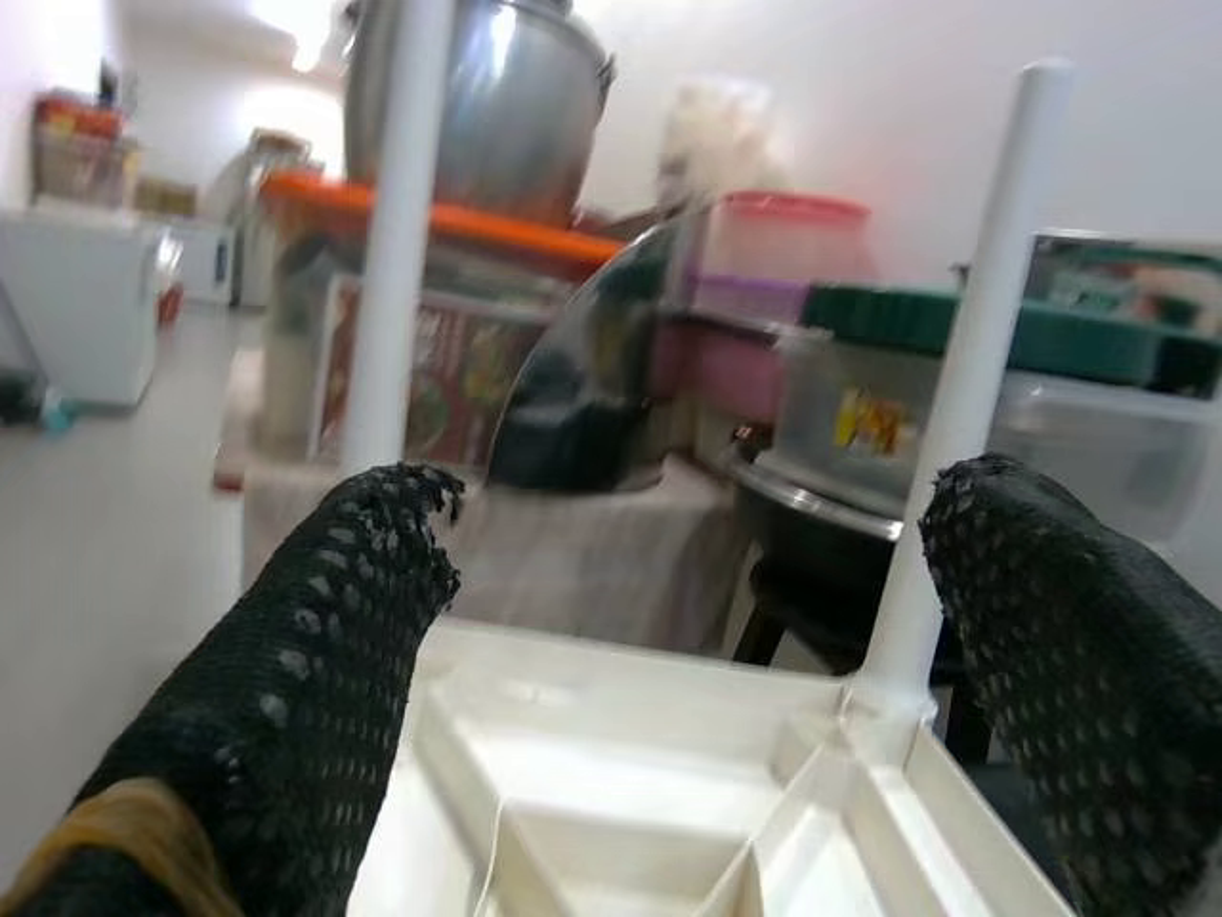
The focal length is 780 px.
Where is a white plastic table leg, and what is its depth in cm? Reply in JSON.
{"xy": [375, 428], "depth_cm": 43.3}
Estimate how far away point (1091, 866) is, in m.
0.07
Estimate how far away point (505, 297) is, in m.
0.82
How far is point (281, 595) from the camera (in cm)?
6.9
